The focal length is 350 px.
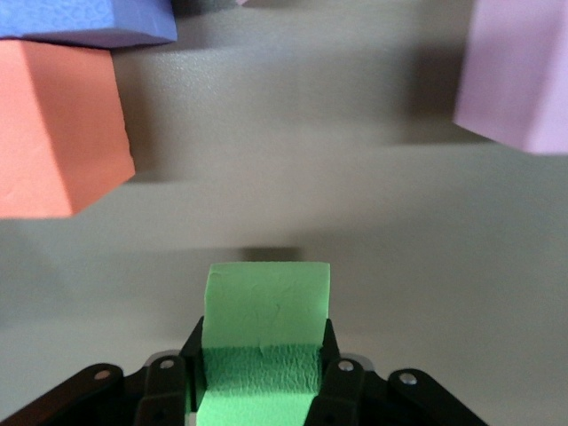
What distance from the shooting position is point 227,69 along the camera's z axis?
0.165m

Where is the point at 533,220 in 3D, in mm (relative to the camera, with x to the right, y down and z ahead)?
(141, 2, 195)

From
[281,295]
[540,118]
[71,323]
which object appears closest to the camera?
[540,118]

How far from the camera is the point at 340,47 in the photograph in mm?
160

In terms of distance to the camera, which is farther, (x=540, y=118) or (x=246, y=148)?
(x=246, y=148)

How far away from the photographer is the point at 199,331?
0.144m

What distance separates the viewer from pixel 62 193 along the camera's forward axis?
0.130 meters

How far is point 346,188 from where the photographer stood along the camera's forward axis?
188 mm

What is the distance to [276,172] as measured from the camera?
18.5cm

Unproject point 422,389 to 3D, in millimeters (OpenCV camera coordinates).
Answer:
(41, 52, 102)

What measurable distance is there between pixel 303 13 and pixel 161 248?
0.484 ft

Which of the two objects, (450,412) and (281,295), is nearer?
(450,412)

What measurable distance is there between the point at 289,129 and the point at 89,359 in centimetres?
21.7

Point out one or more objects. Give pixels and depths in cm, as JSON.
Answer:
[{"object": "green block", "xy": [266, 319], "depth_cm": 14.2}]

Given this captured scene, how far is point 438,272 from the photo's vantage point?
0.686 ft

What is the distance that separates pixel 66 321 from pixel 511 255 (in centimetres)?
28.9

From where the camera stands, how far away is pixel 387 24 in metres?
0.156

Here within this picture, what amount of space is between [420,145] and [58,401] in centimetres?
18.0
